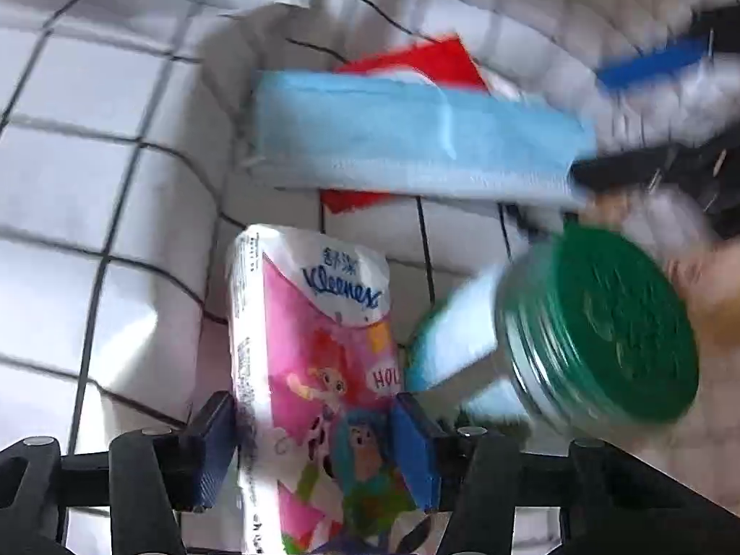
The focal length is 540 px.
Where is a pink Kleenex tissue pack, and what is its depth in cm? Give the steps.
Pixel: (324, 373)
Opposite edges: (232, 392), (400, 382)
Span in pixels = √((400 - 232)² + (392 - 382)²) = 168 px
True span ≈ 4.6 cm
Distance = focal length × true span / span in pixels = 540 × 4.6 / 168 = 14.8 cm
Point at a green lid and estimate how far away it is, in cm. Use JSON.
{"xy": [598, 322], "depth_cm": 12.7}
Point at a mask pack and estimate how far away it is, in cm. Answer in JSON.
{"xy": [418, 142], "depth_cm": 22.4}
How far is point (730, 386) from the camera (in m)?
0.258
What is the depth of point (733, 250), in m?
0.214
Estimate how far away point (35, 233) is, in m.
0.152
